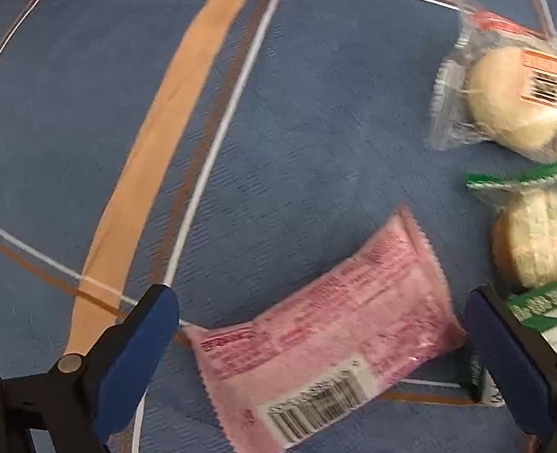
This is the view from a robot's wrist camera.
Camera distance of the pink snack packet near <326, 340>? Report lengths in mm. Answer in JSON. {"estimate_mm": 111}
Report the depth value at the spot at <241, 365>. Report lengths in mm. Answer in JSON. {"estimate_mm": 112}
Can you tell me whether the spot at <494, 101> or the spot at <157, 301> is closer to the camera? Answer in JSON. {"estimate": "spot at <157, 301>"}
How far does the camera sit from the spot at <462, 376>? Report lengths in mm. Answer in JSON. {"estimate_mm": 134}
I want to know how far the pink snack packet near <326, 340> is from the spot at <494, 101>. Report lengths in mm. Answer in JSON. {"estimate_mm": 127}
